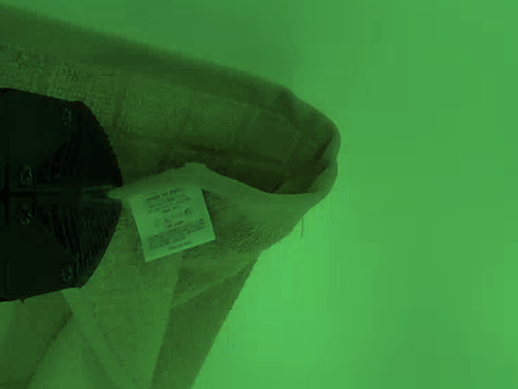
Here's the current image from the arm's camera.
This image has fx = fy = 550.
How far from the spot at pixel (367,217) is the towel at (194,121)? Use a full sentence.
The spot at pixel (367,217) lies at a distance from the towel at (194,121) of about 13.1 centimetres.
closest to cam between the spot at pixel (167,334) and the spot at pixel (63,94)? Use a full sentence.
Between the spot at pixel (167,334) and the spot at pixel (63,94), the one that comes first in depth is the spot at pixel (63,94).
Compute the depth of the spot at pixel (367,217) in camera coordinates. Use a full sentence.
From the lens, the spot at pixel (367,217) is about 32.8 centimetres away.
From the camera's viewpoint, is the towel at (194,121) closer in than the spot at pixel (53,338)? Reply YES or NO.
YES
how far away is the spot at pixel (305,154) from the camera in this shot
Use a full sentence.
Looking through the camera, the spot at pixel (305,154) is about 27.5 centimetres away.
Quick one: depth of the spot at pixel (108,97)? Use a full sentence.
In camera coordinates, the spot at pixel (108,97) has a depth of 23.1 centimetres.
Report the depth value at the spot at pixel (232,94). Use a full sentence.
From the viewpoint of this photo, the spot at pixel (232,94) is 24.8 centimetres away.
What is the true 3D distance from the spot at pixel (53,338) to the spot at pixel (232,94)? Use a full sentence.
From the spot at pixel (53,338) to the spot at pixel (232,94) it is 15.8 centimetres.
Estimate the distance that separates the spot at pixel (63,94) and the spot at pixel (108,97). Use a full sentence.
Going straight from the spot at pixel (63,94) to the spot at pixel (108,97) covers 1.8 centimetres.
